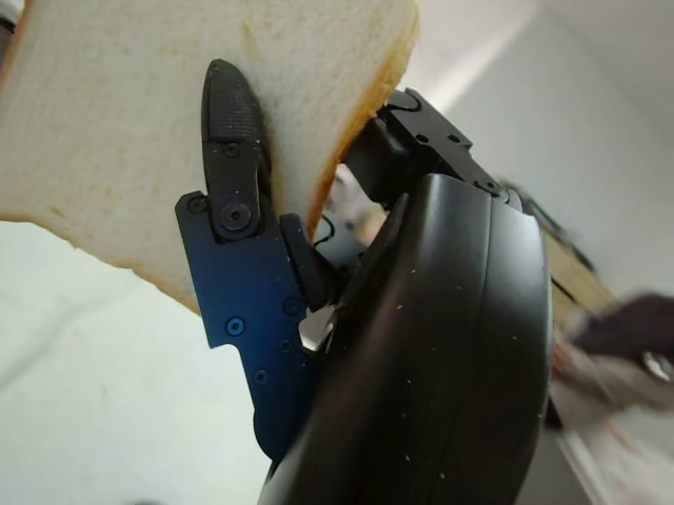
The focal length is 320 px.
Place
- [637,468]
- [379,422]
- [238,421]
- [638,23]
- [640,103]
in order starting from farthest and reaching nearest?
[640,103], [638,23], [637,468], [238,421], [379,422]

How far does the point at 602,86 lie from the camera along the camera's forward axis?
258.1 centimetres

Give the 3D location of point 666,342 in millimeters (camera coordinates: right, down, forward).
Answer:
(1113, 314, 996)

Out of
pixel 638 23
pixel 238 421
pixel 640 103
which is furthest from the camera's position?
pixel 640 103

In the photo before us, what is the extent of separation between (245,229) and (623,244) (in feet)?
11.507

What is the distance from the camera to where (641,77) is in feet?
8.248

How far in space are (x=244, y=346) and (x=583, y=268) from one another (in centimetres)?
327.4

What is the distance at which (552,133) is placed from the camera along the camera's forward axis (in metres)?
2.655

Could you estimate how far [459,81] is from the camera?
279.2 cm

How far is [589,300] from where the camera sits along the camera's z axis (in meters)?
2.554

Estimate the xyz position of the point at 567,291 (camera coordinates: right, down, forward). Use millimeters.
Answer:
(1993, 375, 2600)

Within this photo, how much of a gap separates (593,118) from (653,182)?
2.383 feet

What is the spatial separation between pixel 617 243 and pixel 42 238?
11.582 ft

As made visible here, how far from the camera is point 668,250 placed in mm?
2444

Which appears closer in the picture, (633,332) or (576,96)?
(633,332)

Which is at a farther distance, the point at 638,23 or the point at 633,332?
the point at 638,23

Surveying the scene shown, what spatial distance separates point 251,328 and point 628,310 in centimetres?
153.9

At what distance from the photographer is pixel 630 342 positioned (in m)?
1.059

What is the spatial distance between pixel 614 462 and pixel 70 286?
1.608 m

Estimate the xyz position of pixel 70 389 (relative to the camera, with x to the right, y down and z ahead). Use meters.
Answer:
(-0.226, 0.127, 0.275)

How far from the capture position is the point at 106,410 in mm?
283

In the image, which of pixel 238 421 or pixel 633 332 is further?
pixel 633 332

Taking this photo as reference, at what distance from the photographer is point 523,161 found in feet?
8.915
